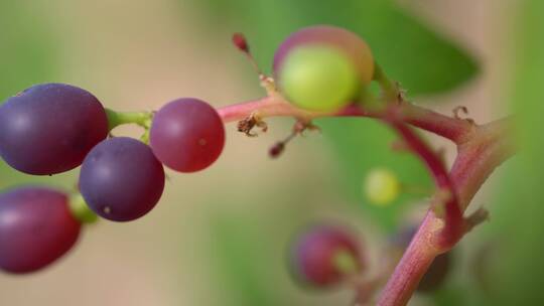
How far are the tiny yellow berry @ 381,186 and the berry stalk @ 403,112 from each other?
0.9 cm
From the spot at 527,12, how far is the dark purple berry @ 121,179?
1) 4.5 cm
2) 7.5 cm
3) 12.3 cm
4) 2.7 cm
1
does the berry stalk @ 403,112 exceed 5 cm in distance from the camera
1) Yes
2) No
1
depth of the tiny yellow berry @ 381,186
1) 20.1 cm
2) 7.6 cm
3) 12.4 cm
3
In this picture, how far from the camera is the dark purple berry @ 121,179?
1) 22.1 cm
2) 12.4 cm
2
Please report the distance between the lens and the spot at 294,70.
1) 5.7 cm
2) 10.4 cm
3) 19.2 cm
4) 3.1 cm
2
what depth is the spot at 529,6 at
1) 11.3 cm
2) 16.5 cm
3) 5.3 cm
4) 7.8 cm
1
